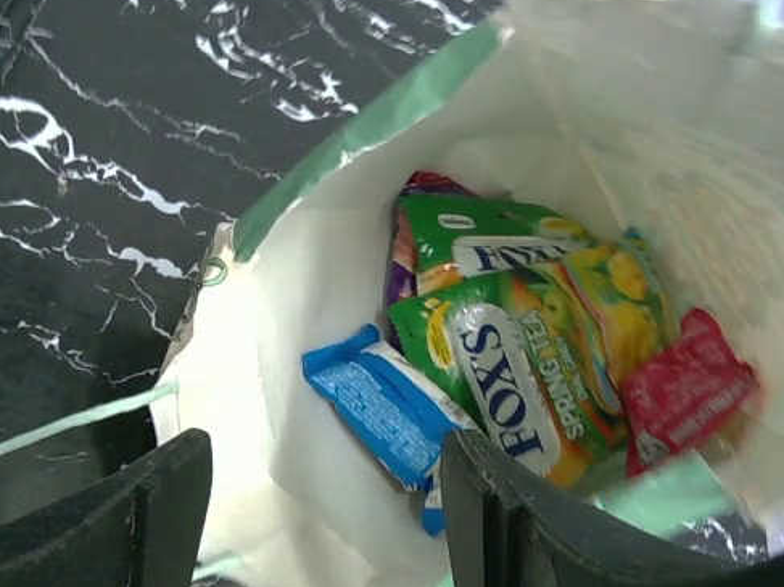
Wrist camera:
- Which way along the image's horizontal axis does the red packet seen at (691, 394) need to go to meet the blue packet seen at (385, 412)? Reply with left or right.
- left
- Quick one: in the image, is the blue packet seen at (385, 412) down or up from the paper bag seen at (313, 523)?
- up
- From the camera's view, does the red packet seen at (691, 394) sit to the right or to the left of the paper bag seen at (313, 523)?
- right
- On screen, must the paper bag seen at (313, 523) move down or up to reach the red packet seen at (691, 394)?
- up
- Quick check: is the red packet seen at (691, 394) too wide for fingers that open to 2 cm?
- yes
